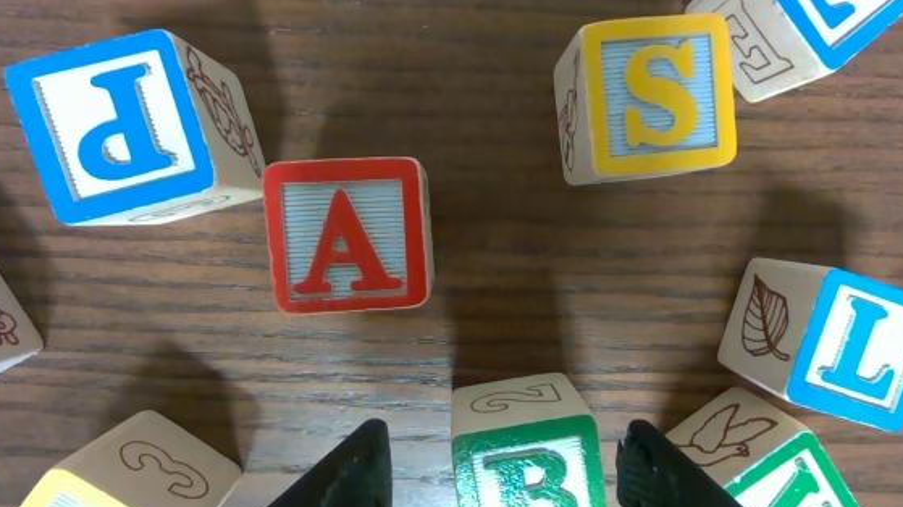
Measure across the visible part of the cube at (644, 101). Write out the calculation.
True span ≈ 3.0 cm
Edges: (636, 19), (653, 177)
Apparent span = √((653 − 636)² + (177 − 19)²) = 159 px
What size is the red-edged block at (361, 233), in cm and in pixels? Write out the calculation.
True span ≈ 3.0 cm
Edges: (269, 239), (428, 229)
Apparent span = √((428 − 269)² + (239 − 229)²) = 159 px
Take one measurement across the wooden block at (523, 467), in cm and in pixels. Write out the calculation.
True span ≈ 3.0 cm
Edges: (456, 476), (600, 458)
Apparent span = √((600 − 456)² + (476 − 458)²) = 145 px
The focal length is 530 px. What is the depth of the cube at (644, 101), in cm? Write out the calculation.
Distance = focal length × true span / apparent span = 530 × 3.0 / 159 = 10.0 cm
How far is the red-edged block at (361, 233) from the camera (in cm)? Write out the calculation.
Distance = focal length × true span / apparent span = 530 × 3.0 / 159 = 10.0 cm
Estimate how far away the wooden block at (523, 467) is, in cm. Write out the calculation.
Distance = focal length × true span / apparent span = 530 × 3.0 / 145 = 11.0 cm
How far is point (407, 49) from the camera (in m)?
0.126
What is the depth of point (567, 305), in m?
0.135
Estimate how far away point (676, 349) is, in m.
0.139
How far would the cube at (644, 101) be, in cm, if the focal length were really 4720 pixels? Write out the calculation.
Distance = focal length × true span / apparent span = 4720 × 3.0 / 159 = 89.1 cm
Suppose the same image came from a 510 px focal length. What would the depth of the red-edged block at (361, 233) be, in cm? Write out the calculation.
Distance = focal length × true span / apparent span = 510 × 3.0 / 159 = 9.6 cm
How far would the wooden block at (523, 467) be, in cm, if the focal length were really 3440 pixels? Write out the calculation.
Distance = focal length × true span / apparent span = 3440 × 3.0 / 145 = 71.2 cm
